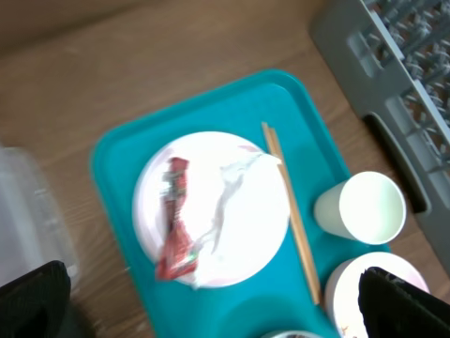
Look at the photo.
| gripper nearer the red wrapper vs the plate located at (211, 149) | The red wrapper. |
| Vertical direction from the gripper's centerline to the teal tray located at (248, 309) in wrist view | Down. |
| the white cup located at (361, 207) L/R of the gripper | Right. |
| camera range to the white cup located at (361, 207) | 33.3 centimeters. |
| side shift to align with the teal tray | Right: 4.1 centimeters. |
| range to the teal tray | 37.1 centimeters. |
